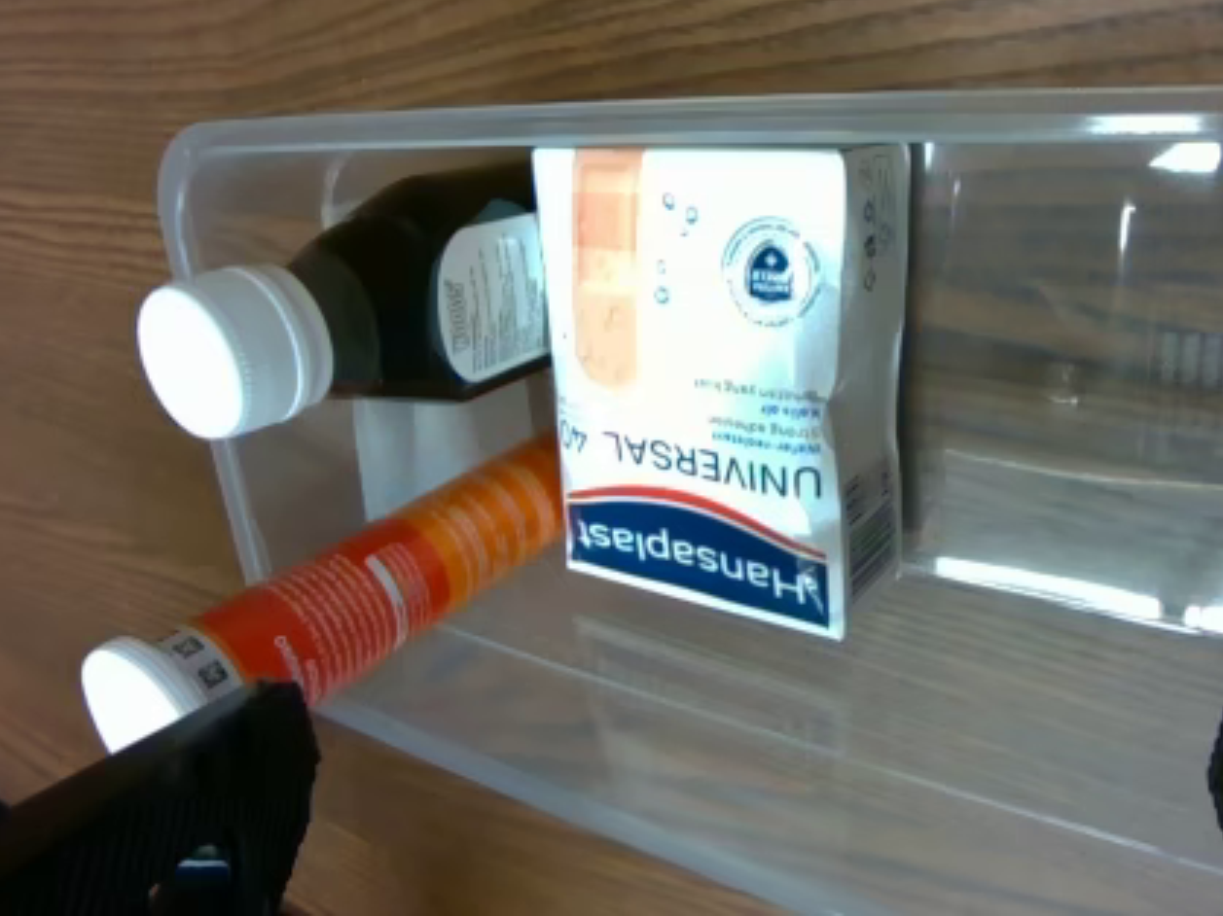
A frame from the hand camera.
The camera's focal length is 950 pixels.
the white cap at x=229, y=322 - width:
3.4 cm.
